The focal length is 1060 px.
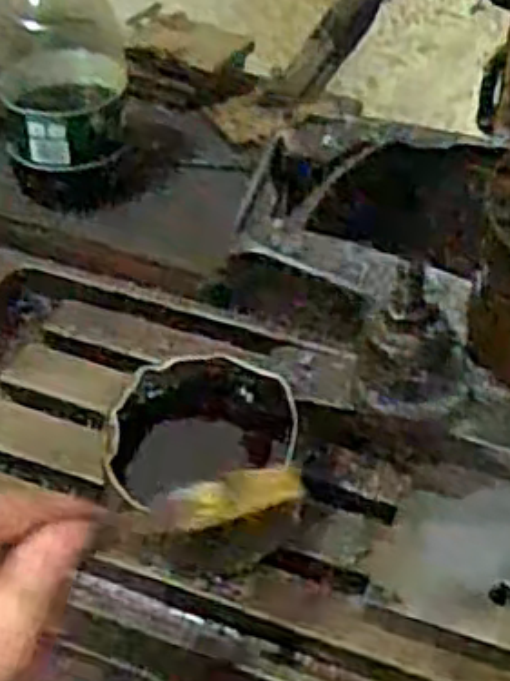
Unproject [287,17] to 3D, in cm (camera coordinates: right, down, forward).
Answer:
(5.4, -52.6, 177.8)

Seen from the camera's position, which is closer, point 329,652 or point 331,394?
point 329,652

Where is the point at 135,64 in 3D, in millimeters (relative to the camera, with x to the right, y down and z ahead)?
(-188, -431, 1703)

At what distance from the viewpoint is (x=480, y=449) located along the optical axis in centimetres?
57.4

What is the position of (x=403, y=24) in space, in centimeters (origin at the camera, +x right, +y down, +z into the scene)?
(25.2, -53.2, 183.3)

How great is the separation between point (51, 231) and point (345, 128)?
2.267 ft

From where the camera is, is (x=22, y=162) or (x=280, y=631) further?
(x=22, y=162)

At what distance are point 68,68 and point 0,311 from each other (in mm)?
838

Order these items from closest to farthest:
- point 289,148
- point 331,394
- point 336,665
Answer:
point 336,665 → point 331,394 → point 289,148

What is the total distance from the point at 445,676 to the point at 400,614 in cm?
3.7

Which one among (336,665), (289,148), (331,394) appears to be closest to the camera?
(336,665)

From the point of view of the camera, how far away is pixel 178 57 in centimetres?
171.2

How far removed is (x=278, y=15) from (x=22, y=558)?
1.52 meters

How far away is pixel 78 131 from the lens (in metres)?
1.49

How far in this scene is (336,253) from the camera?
718 mm

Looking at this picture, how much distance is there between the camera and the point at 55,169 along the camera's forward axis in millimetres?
1481

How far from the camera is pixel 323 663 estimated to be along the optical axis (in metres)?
0.53

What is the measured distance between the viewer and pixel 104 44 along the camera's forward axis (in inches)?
59.59

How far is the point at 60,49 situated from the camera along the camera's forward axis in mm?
1491

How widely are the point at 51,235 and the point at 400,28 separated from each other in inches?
29.94

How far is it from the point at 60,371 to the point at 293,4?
1.23 metres

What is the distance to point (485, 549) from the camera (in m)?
0.54
